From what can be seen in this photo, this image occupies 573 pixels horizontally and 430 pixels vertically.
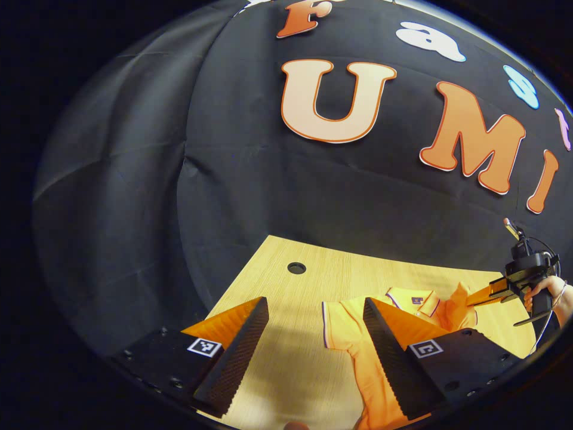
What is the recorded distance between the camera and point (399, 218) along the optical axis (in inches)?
20.52

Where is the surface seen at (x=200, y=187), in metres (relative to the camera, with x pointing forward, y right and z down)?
(0.580, -0.285, -0.101)

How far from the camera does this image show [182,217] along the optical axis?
23.60 inches

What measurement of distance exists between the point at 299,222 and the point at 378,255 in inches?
12.47

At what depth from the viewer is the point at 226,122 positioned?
19.81 inches

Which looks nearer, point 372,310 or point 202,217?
point 372,310

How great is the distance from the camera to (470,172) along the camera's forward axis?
13.47 inches

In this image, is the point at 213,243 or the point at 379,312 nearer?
the point at 379,312

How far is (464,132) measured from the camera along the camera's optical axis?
0.969 feet

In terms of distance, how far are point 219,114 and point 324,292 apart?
66.4cm

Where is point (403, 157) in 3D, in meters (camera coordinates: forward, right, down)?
(0.426, 0.310, -0.183)

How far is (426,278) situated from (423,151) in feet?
1.58

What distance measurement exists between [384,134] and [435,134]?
150mm

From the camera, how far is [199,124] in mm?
496

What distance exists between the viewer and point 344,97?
0.40 metres

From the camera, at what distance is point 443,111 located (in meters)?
0.30

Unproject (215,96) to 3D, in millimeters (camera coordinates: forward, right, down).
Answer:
(459, -241, -416)

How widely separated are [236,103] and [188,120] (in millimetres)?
170

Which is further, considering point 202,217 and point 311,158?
point 202,217

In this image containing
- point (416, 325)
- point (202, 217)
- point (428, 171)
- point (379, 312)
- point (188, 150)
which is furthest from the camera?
point (202, 217)

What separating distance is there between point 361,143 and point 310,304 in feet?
1.64

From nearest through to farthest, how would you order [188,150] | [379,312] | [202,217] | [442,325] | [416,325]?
[416,325] → [379,312] → [442,325] → [188,150] → [202,217]

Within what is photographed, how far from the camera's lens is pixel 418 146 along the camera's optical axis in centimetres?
39.1
